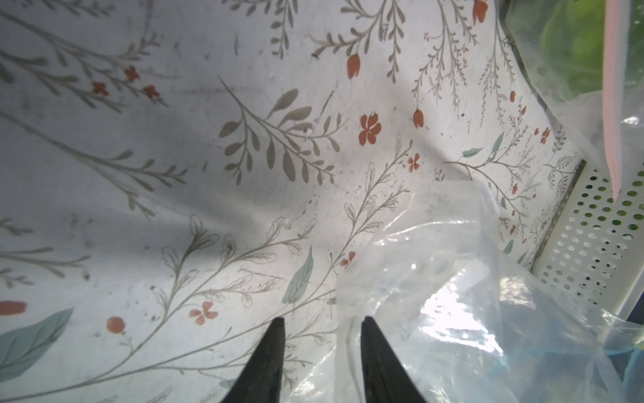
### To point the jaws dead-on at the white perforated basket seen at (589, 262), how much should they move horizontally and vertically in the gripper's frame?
Right by 333 millimetres, then down by 101 millimetres.

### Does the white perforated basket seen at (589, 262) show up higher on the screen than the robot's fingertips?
Yes.

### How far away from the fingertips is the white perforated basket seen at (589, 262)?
~381 millimetres.

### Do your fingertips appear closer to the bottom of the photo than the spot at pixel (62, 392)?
No.

